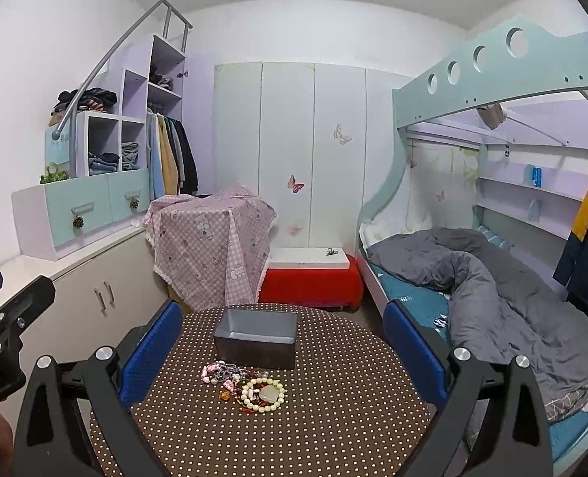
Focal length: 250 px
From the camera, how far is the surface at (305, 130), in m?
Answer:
The depth is 1.698 m.
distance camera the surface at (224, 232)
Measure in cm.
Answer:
It's about 116.0 cm away.
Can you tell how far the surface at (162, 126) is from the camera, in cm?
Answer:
I'd estimate 124.1 cm.
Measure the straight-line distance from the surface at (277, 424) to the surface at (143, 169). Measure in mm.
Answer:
I'd say 1364 mm.
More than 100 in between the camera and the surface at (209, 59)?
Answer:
no
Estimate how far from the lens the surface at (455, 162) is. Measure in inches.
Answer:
I'd estimate 67.4 in.
